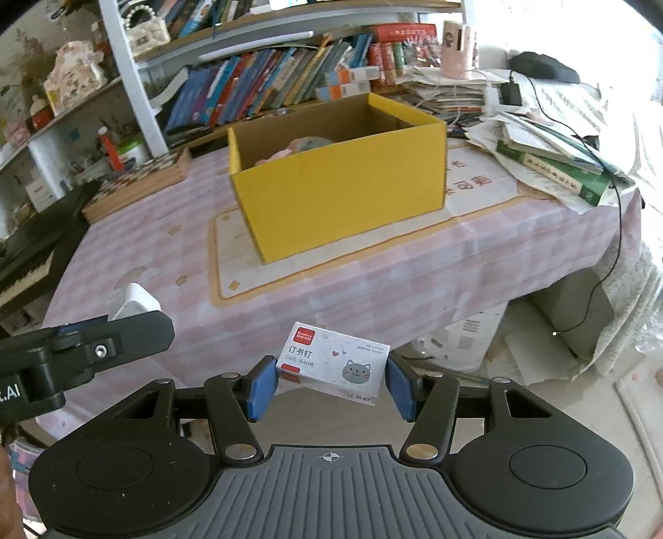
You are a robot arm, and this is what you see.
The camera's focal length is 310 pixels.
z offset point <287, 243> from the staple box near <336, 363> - 204 millimetres
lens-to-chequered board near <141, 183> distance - 568 millimetres
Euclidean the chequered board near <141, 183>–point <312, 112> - 420 millimetres
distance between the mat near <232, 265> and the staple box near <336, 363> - 261 millimetres
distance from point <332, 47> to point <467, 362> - 1055 millimetres
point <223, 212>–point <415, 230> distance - 292 millimetres
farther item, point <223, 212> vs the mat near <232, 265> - point <223, 212>
